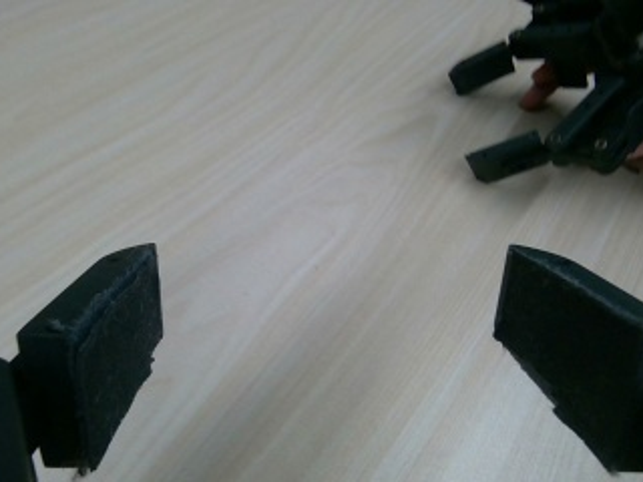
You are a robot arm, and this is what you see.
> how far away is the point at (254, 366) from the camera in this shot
Roughly 19 centimetres from the viewpoint.
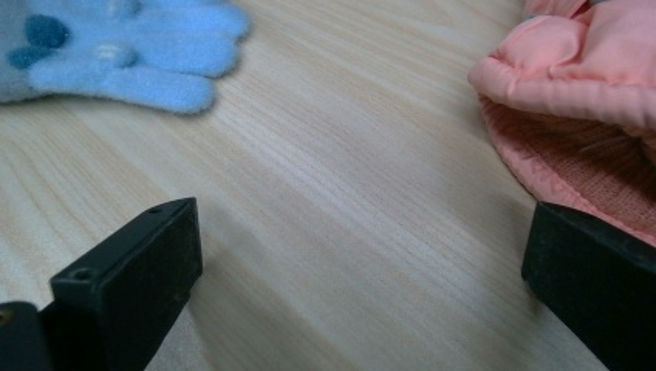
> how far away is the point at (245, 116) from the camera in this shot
Roughly 12 centimetres from the viewpoint.
